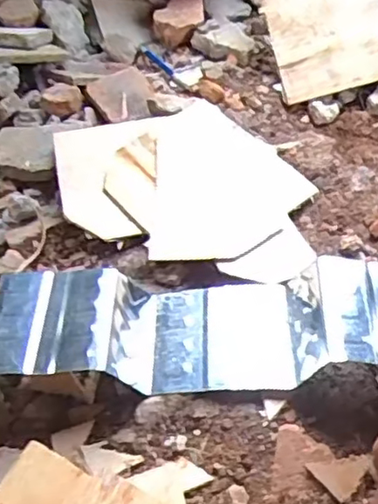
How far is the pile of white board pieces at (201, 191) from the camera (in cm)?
80.2
